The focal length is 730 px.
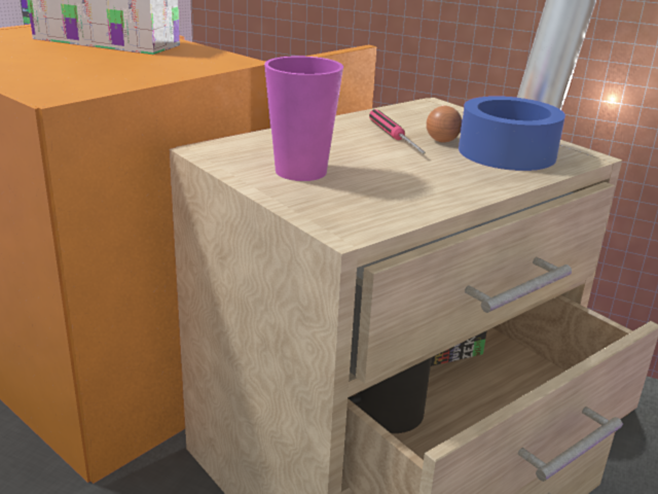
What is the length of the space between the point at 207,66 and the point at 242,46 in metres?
0.786

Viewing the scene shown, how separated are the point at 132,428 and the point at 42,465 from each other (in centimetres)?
12.1

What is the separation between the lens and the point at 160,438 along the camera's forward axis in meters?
0.937

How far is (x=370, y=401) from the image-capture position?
75.0 centimetres

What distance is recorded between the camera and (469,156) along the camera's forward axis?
2.498 feet

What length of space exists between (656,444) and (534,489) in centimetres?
31.5

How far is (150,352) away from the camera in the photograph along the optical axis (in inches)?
34.32

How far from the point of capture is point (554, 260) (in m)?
0.749

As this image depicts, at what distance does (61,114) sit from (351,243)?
312 millimetres

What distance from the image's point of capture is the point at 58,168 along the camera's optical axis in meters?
0.697

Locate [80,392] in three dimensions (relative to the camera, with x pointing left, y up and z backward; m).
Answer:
(0.277, -0.162, -0.811)

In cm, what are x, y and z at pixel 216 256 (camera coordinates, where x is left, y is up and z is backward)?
(11.2, -1.0, -72.8)

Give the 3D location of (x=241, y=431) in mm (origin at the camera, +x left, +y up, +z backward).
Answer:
(95, -199, -788)

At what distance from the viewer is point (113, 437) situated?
0.873 metres

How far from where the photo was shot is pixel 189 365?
2.805 feet

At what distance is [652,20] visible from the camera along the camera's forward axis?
1237 millimetres

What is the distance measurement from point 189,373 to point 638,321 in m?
0.984

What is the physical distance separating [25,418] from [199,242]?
1.338 ft
